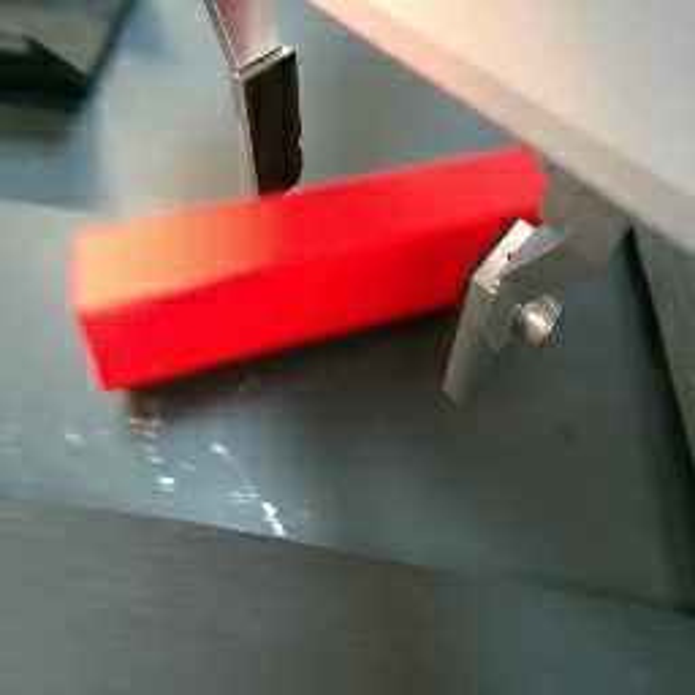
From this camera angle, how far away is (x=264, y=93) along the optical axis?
0.472 feet

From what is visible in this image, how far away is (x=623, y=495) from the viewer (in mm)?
140

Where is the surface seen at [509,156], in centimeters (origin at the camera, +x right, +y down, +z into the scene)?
(5.8, -5.0, 14.6)

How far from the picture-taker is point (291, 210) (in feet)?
0.433

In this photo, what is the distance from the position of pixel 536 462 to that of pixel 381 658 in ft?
0.259

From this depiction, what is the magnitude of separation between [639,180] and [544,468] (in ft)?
0.323

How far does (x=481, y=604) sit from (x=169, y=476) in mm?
97

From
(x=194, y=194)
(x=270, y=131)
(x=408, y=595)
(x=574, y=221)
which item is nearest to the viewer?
(x=574, y=221)

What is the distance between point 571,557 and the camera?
13.1 cm

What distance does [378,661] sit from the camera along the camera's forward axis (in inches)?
3.65

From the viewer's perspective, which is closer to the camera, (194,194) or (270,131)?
(270,131)

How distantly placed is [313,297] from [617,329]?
0.121 metres

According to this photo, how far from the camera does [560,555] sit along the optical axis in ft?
0.432

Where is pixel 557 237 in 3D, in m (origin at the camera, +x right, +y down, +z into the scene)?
(0.049, -0.018, 0.094)

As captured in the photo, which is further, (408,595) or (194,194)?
(194,194)

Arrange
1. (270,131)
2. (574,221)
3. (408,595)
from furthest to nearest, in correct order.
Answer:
(270,131), (408,595), (574,221)

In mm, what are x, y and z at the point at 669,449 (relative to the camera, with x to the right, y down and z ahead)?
(115, 27, 146)

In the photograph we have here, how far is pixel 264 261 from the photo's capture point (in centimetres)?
12.4

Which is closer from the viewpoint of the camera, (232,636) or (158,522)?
(232,636)

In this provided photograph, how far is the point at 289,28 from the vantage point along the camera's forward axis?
230mm

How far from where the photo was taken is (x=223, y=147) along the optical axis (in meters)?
0.193

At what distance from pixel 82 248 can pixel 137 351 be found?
2.7 cm

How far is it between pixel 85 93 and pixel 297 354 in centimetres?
14.9
